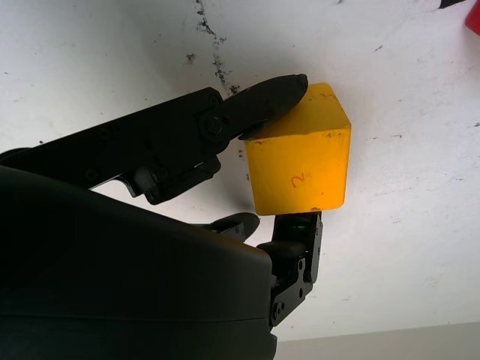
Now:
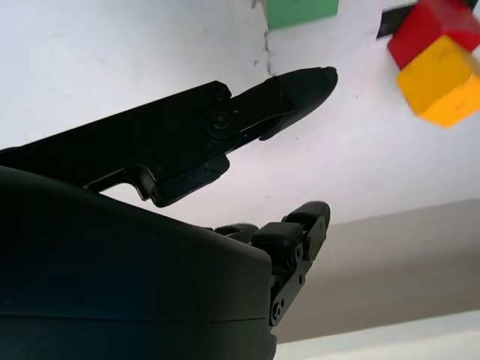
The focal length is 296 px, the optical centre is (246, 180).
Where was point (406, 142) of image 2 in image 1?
out of view
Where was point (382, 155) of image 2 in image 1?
[445, 239]
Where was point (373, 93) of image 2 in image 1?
[431, 131]
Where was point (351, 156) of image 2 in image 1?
[393, 239]
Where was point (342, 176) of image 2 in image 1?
[379, 268]
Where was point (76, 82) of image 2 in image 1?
out of view
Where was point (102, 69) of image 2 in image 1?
out of view
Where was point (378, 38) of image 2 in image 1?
[444, 6]
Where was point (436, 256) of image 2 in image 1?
out of view
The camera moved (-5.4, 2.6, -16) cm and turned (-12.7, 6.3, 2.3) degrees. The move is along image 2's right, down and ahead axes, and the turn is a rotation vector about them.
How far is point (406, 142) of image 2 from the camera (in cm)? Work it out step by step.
Match in image 1: out of view, so can't triangulate
Depth ≈ 46.4 cm
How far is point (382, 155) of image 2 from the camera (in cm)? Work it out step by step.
Match in image 1: (445, 239)
Lens distortion: small
Corrected for the turn = (445, 239) rotated by (12.7, -6.3, -2.3) degrees = (399, 164)
Parallax in x = 399 - 382 = 17 px
Pixels from centre = 399 - 246 = 153 px
Depth = (focal length · move right - pixels from centre · move ahead) / parallax = (296 · (-5.4) - 153 · (-16)) / 17 = (-1598.4 - (-2448)) / 17 = 849.6 / 17 = 50.0 cm
